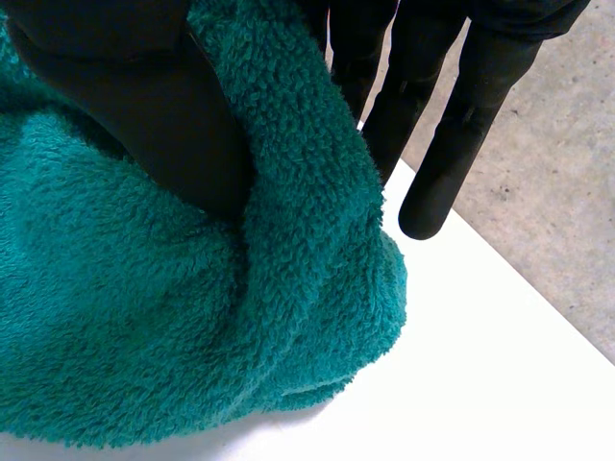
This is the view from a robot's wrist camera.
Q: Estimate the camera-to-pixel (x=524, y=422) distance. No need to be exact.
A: 27 cm.
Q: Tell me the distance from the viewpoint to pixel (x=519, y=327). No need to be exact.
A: 41 cm.
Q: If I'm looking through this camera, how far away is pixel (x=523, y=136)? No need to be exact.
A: 56 cm.
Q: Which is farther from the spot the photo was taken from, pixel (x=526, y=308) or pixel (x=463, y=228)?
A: Pixel (x=463, y=228).
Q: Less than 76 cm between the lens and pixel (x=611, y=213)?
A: Yes.
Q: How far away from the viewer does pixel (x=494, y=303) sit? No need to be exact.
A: 41 cm.
